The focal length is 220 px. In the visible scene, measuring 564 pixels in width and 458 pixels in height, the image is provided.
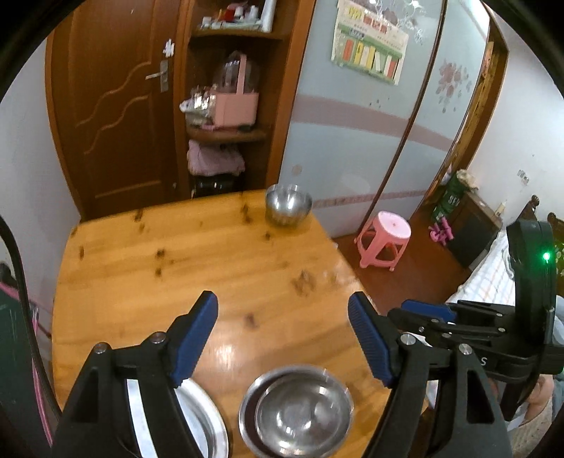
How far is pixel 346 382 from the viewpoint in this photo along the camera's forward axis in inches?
11.49

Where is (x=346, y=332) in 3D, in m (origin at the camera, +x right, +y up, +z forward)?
(0.120, -0.169, 0.357)

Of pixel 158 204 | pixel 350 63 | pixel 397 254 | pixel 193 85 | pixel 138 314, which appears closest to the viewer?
pixel 138 314

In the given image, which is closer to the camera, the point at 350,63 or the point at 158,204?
the point at 350,63

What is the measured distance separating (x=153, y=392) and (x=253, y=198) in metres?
0.549

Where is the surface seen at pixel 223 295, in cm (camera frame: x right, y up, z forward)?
(-10.2, -9.9, 37.2)

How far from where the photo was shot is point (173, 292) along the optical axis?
1.161ft

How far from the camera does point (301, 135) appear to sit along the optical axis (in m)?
0.794

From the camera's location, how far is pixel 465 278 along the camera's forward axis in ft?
4.854

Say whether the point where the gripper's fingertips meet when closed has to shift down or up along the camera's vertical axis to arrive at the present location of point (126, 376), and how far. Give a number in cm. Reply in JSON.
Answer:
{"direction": "down", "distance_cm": 2.2}

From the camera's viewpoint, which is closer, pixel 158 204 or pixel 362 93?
pixel 362 93

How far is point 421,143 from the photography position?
110.9cm

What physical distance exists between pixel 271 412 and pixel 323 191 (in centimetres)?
103.6

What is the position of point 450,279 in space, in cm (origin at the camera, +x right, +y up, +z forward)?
(147.4, -34.3, 143.5)

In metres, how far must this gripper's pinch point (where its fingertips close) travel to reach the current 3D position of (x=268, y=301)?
0.261

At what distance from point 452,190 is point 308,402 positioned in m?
2.417

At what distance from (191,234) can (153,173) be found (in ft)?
3.694

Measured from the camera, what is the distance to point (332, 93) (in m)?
0.687

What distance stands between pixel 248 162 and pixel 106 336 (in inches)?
38.02

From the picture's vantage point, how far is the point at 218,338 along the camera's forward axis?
31.7 cm

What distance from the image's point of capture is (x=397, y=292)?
1.266 meters

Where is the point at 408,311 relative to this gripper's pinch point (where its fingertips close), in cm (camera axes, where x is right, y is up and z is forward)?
(11.3, -2.9, 3.1)

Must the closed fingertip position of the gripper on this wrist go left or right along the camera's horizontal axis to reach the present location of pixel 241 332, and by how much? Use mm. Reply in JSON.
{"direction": "left", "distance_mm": 64}

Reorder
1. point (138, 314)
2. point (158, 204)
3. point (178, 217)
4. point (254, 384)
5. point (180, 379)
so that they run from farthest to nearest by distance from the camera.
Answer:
point (158, 204), point (178, 217), point (138, 314), point (254, 384), point (180, 379)

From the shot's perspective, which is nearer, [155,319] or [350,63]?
[155,319]

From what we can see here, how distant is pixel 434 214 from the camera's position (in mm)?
1962

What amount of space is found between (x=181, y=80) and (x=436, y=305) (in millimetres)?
1379
